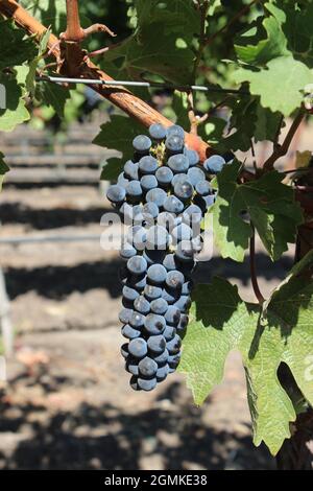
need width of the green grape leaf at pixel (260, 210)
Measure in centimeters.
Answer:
6.2 centimeters.
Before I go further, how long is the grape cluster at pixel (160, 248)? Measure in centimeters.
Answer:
17.7 centimeters.
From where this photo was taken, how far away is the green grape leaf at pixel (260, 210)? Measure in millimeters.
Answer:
689 millimeters.
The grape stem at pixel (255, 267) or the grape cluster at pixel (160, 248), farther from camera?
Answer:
The grape stem.
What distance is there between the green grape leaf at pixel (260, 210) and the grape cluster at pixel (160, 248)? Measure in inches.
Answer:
3.0 inches.
